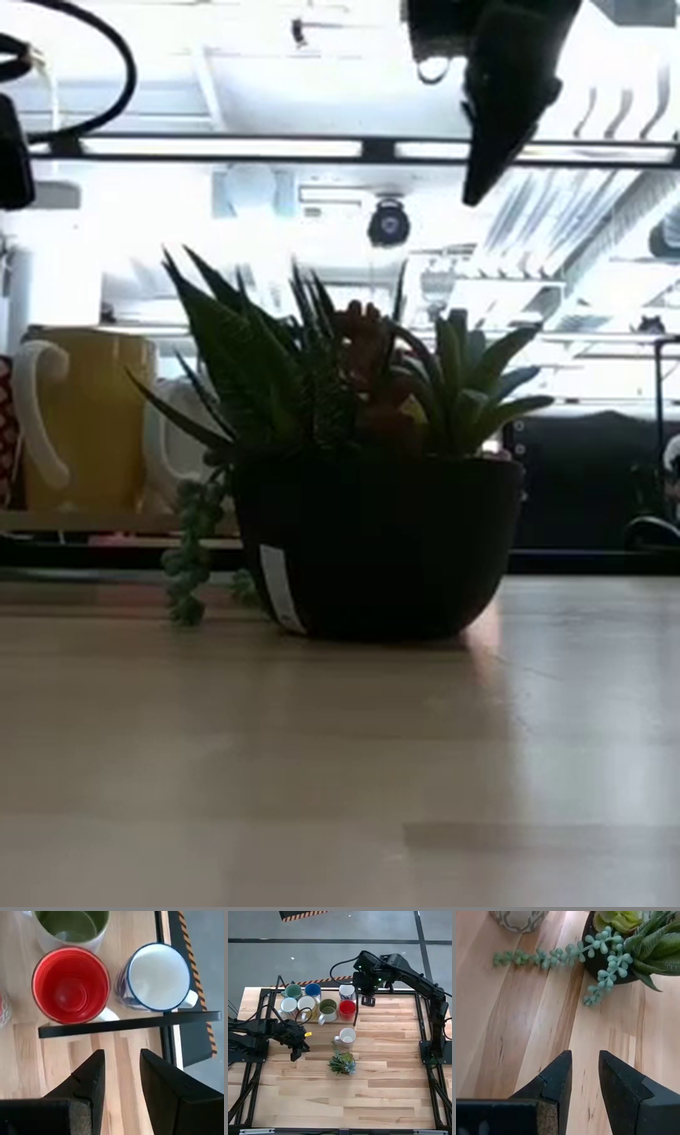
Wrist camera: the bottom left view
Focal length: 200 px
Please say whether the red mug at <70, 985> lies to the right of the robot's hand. no
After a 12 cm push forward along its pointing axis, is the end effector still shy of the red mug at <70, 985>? yes
